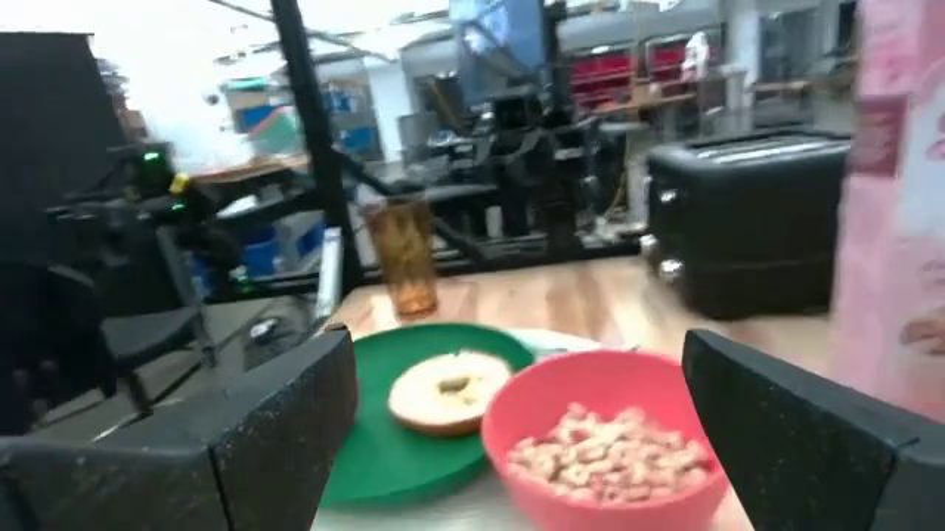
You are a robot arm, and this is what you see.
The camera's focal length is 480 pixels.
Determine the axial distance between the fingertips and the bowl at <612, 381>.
About 20.4 centimetres

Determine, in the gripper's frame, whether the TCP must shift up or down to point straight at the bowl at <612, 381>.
Down

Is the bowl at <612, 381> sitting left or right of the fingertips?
Right

